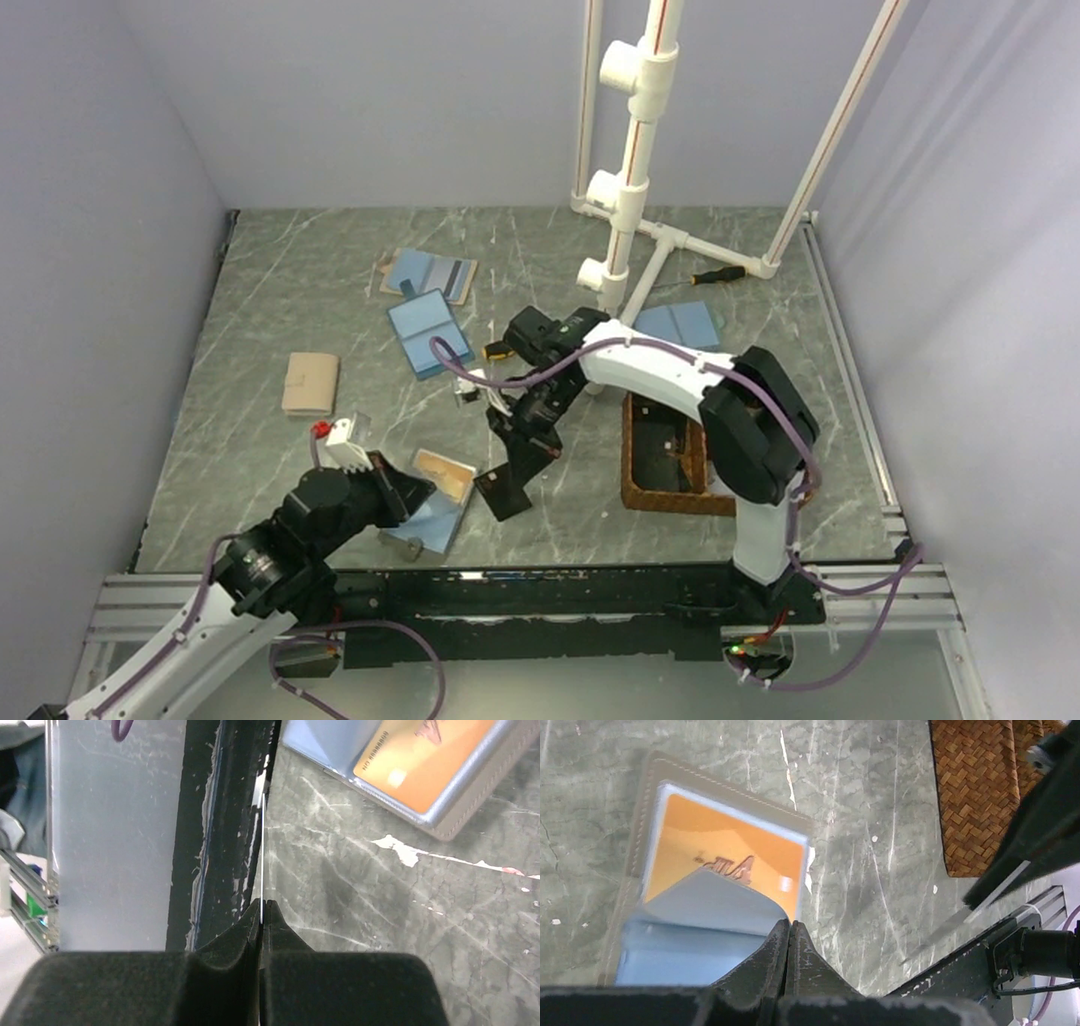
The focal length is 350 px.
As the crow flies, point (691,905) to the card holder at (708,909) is 0.4 inches.
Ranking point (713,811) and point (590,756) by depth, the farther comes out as point (713,811).
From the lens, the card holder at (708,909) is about 7.6 inches away.
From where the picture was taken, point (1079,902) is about 26.8 inches away.
